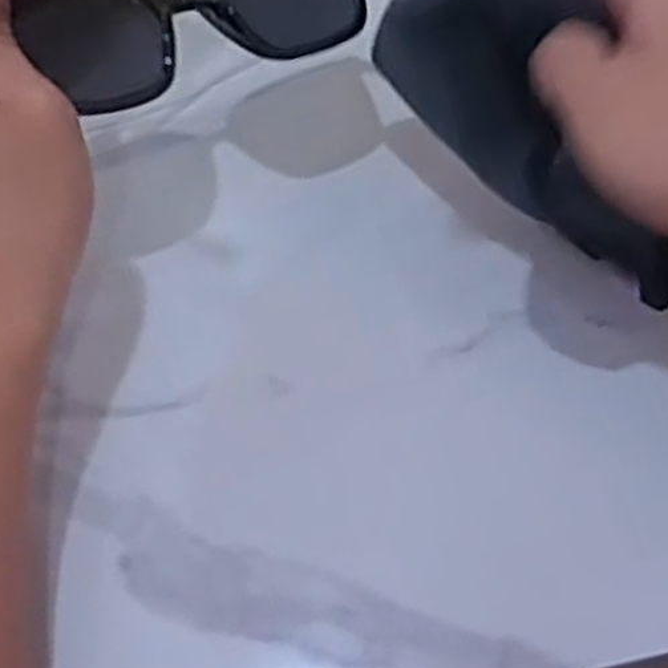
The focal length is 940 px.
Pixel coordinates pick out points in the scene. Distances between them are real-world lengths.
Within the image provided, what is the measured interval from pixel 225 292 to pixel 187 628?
13.9cm

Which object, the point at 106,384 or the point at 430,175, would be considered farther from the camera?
the point at 430,175

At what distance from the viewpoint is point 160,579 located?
0.33 meters

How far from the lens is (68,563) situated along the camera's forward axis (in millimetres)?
333

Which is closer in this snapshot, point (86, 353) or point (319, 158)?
point (86, 353)

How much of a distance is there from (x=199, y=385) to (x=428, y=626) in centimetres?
12.9

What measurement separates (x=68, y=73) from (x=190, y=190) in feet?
0.27

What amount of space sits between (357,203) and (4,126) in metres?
0.16

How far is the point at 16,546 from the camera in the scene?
30.1 centimetres

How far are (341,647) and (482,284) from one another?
159 mm

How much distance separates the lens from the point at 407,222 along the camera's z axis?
0.41 meters

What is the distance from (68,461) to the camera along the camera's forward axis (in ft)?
1.17

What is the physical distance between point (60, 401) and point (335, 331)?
0.363 ft

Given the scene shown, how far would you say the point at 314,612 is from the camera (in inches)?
12.64

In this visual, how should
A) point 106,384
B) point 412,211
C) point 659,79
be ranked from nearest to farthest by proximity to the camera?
point 659,79 < point 106,384 < point 412,211

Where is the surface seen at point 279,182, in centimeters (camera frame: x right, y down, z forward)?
(-2.4, -6.6, 42.2)

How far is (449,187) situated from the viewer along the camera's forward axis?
16.40 inches

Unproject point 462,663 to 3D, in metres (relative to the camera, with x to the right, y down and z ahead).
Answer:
(0.044, 0.113, 0.313)

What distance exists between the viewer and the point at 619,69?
0.984 feet

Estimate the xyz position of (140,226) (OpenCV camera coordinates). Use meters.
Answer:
(-0.082, -0.045, 0.410)

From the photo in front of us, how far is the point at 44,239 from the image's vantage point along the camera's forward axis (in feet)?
1.03

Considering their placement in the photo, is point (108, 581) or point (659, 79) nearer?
point (659, 79)

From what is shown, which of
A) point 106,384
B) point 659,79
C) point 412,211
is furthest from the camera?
point 412,211
